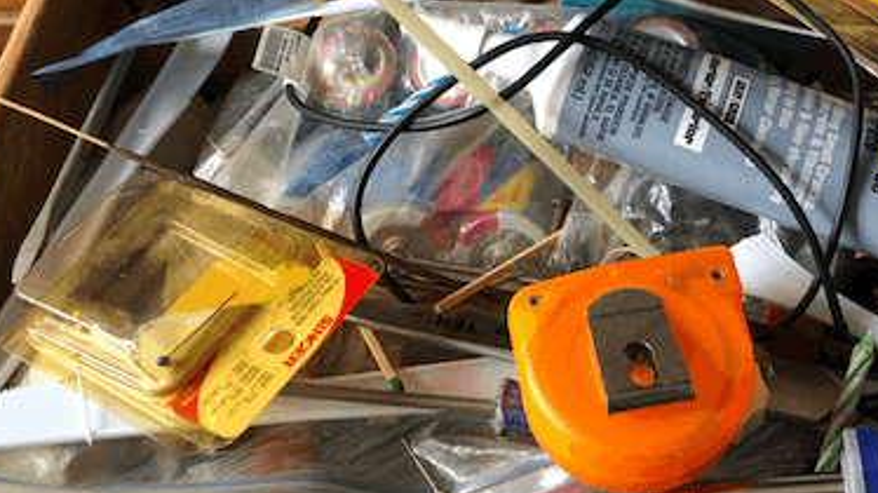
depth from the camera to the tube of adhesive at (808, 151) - 478 millimetres.
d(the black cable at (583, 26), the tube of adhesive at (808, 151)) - 75 millimetres.
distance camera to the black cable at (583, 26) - 491 millimetres.
